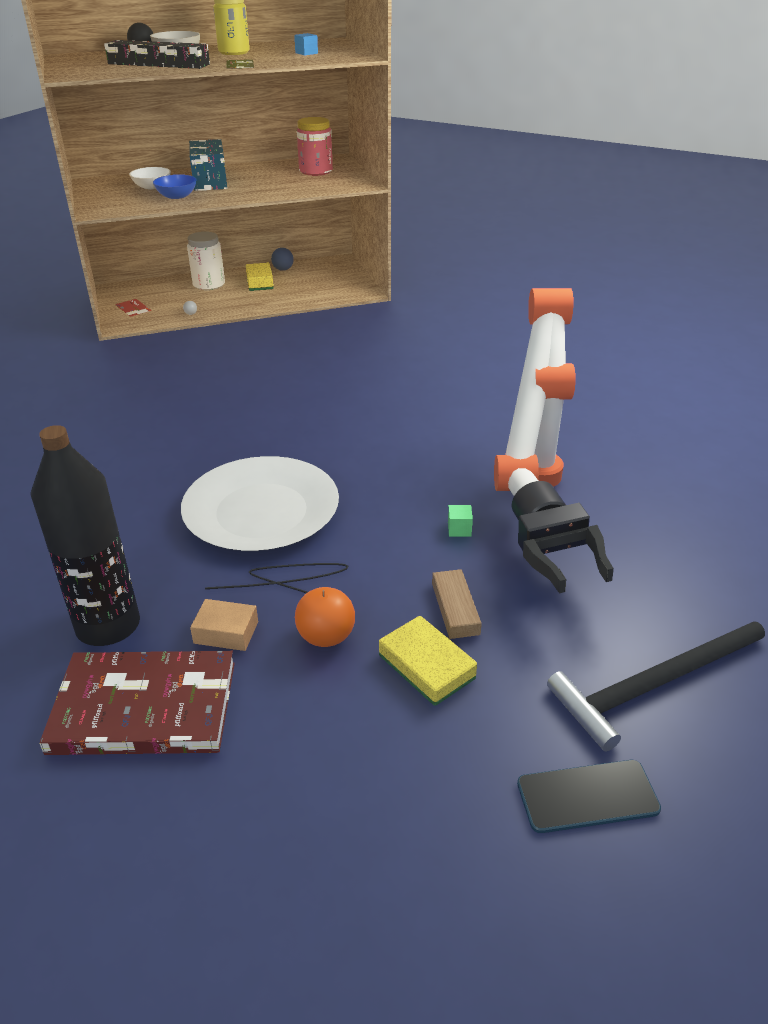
Pick the nearer of the spot at x=318, y=395 and the book near x=140, y=703. Comparing how far the spot at x=318, y=395 and the book near x=140, y=703 are from the camera, the nearer is the book near x=140, y=703.
How far from the camera would you say the phone near x=587, y=796 is? From where the picture was taken, the phone near x=587, y=796 is about 94 cm away.
Estimate the camera's range to the hammer near x=643, y=682. The distance from the camera to the hammer near x=643, y=682 is 105 cm.
does the spot at x=257, y=539 sit further than 88 cm away from the lens
Yes or no? yes
Compare the depth of the spot at x=86, y=213 and the spot at x=540, y=464. Which is farther? Looking at the spot at x=86, y=213 and the spot at x=540, y=464, the one further back is the spot at x=86, y=213.
Compared to the spot at x=0, y=498, how much farther from the lens is the spot at x=669, y=33? Taking the spot at x=0, y=498 as the reference, the spot at x=669, y=33 is farther away by 149 cm.
